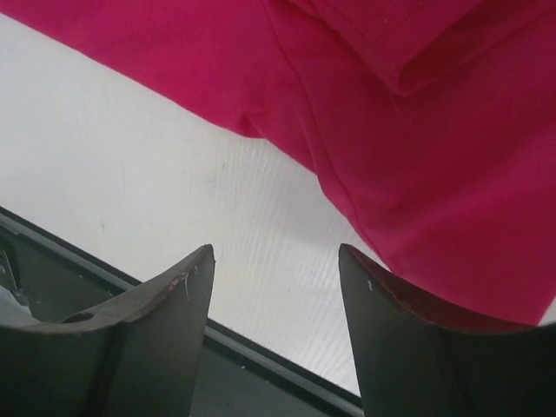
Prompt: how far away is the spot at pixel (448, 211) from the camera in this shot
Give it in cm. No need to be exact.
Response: Approximately 16 centimeters.

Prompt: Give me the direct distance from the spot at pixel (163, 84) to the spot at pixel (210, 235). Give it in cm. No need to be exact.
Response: I get 10 centimeters.

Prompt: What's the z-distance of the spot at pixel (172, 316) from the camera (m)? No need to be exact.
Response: The depth is 0.09 meters.

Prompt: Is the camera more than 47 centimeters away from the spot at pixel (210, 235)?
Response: No

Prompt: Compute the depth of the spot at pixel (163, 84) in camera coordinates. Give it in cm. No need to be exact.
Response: About 20 centimeters.

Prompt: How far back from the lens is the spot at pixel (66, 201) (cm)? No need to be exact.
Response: Estimated at 30 centimeters.

